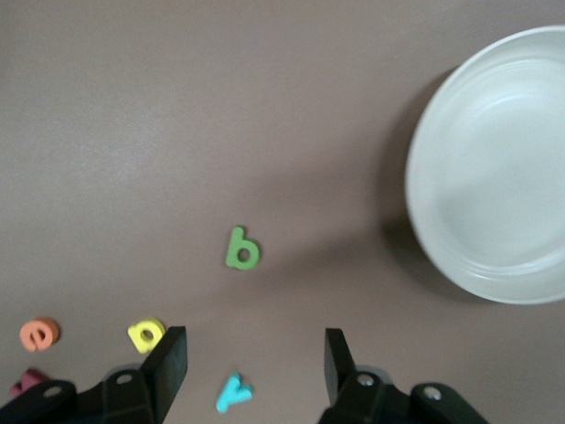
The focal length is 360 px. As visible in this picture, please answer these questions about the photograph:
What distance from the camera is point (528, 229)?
0.283 metres

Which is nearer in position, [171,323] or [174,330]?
[174,330]

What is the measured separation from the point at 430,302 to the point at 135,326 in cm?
24.4

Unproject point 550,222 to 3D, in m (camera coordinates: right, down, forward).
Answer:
(0.216, 0.008, 0.283)

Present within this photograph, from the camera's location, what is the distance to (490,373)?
12.20 inches

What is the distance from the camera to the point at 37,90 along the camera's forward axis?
0.843ft

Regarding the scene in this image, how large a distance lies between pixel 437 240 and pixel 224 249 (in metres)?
0.166

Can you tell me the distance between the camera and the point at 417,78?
0.265 meters

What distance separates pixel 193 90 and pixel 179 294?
0.161m

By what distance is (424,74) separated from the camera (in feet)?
0.869

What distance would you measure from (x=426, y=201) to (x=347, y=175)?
0.062 m

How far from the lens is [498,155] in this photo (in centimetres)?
27.2

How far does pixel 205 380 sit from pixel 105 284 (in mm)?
117

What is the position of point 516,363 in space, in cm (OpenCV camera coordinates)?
(20.7, 13.4, 30.9)

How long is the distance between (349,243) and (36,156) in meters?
0.250

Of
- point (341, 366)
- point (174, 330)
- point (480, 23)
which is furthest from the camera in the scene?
point (480, 23)

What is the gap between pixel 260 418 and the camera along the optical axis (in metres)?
0.310

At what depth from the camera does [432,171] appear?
0.878 ft

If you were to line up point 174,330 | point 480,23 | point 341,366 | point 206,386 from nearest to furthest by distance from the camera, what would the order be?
point 341,366
point 174,330
point 480,23
point 206,386

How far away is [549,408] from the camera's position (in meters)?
0.318

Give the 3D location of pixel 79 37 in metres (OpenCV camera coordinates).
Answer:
(-0.145, -0.125, 0.252)

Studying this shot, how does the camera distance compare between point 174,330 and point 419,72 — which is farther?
point 419,72

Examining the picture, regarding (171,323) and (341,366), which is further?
(171,323)
